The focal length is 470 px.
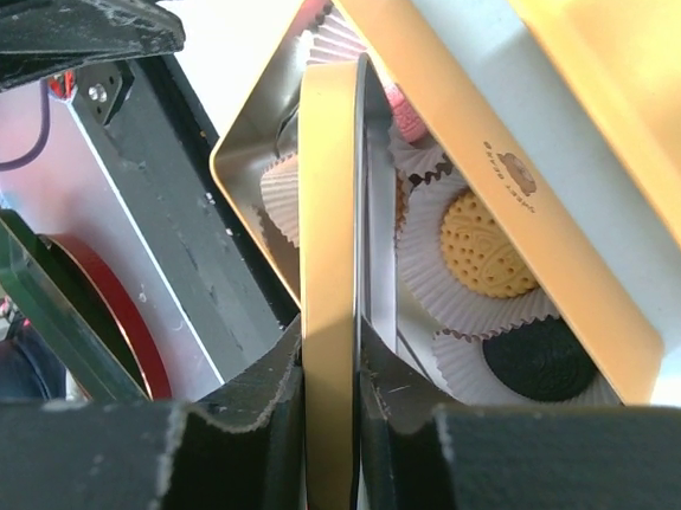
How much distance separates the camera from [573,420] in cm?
3.3

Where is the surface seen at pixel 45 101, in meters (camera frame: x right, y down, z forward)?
(-0.287, -0.150, 0.446)

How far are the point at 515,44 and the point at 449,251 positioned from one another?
0.273 ft

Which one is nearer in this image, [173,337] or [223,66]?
[223,66]

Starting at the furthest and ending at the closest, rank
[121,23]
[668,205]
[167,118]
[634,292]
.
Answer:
1. [167,118]
2. [634,292]
3. [668,205]
4. [121,23]

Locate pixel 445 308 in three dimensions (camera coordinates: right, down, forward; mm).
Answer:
(48, 24, 210)

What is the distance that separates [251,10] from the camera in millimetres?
250

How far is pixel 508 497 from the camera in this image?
0.030m

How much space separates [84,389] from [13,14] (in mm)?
611

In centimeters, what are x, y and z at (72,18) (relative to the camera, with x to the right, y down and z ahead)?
(-7.5, -6.7, 13.0)

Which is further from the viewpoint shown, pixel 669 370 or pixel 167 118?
pixel 167 118

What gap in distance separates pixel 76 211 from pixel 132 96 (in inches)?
8.49

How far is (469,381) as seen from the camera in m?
0.216

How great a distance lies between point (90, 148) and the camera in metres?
0.422

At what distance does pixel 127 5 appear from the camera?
0.129m

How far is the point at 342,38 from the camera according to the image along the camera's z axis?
7.31 inches

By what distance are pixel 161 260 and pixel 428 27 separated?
0.308m

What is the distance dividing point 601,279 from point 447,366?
0.256ft

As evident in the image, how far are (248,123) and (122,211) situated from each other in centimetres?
26.0

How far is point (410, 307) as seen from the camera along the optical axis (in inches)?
8.77

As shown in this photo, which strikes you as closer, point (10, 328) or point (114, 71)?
point (114, 71)

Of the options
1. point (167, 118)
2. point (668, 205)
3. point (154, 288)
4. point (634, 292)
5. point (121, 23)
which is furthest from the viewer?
point (154, 288)

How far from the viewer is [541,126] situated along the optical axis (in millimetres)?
178
